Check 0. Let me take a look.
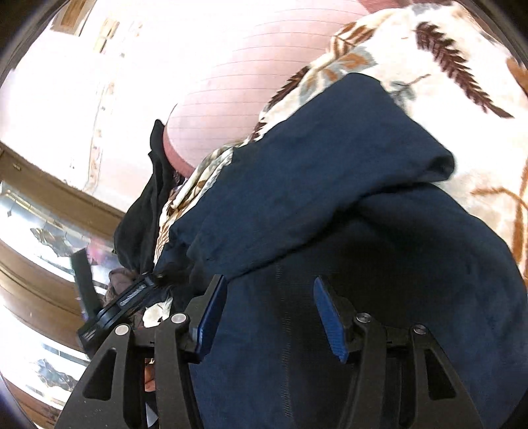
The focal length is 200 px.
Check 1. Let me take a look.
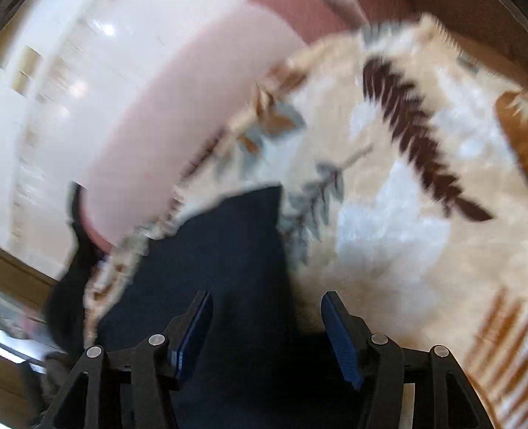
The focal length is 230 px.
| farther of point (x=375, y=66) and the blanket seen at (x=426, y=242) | point (x=375, y=66) |
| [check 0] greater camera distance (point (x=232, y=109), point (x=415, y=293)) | point (x=232, y=109) |
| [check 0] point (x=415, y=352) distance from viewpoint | 4.8 cm |
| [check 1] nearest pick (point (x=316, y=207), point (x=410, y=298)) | point (x=410, y=298) |
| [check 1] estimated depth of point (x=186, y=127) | 35.3 cm |
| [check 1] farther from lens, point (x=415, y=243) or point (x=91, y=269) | point (x=91, y=269) |
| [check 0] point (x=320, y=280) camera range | 10.9 cm |
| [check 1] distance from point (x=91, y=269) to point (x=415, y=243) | 67.6 cm |
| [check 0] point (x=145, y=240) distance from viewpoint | 59.0 cm |
